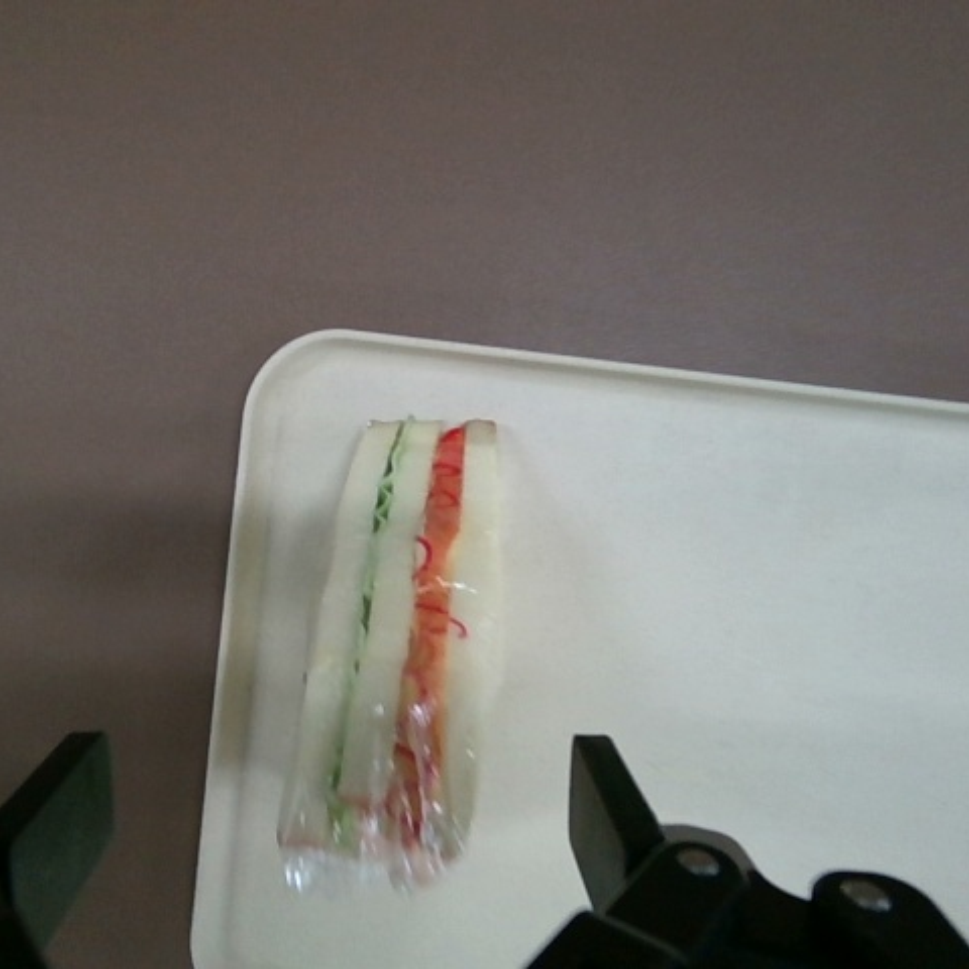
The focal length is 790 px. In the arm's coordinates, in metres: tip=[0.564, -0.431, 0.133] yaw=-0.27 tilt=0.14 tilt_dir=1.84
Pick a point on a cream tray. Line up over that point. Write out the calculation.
Cream tray: pixel (762, 606)
Going straight down, the gripper lands at: (371, 681)
Gap right in the picture ≈ 0.135 m
Gap up in the picture ≈ 0.005 m
Picture right, in the arm's axes = (cos(yaw), sin(yaw)) = (cos(-0.27), sin(-0.27)) = (0.964, -0.267)
Picture up, in the arm's axes = (-sin(yaw), cos(yaw)) = (0.267, 0.964)
Move = gap right × picture right + gap up × picture up = 0.135 × (0.964, -0.267) + 0.005 × (0.267, 0.964) = (0.131, -0.031) m
Goal = tip + move = (0.564, -0.431) + (0.131, -0.031) = (0.695, -0.462) m
Length of the move = √(0.131² + (-0.031)²) = 0.135 m
Lined up before the move (within 0.02 m)? 0.135 ≥ 0.02, so no
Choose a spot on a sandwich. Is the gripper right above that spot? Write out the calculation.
Sandwich: pixel (406, 657)
Going straight down, the gripper lands at: (371, 681)
Gap right in the picture ≈ 0.009 m
Gap up in the picture ≈ 0.005 m
Picture right, in the arm's axes = (cos(yaw), sin(yaw)) = (cos(-0.27), sin(-0.27)) = (0.964, -0.267)
Picture up, in the arm's axes = (-sin(yaw), cos(yaw)) = (0.267, 0.964)
Move = gap right × picture right + gap up × picture up = 0.009 × (0.964, -0.267) + 0.005 × (0.267, 0.964) = (0.010, 0.002) m
Goal = tip + move = (0.564, -0.431) + (0.010, 0.002) = (0.574, -0.429) m
Length of the move = √(0.010² + 0.002²) = 0.010 m
Lined up (within 0.02 m)? 0.010 < 0.02, so yes
